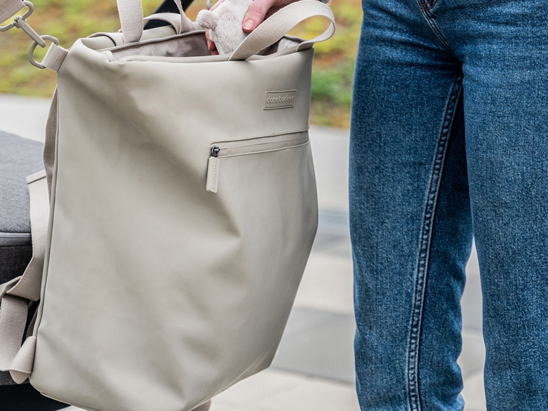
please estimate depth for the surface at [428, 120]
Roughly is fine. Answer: approx. 1.6 m
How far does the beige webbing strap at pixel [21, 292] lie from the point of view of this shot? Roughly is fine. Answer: approx. 1.5 m
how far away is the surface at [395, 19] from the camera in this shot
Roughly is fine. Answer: approx. 1.6 m
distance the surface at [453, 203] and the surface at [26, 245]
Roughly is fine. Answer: approx. 0.5 m
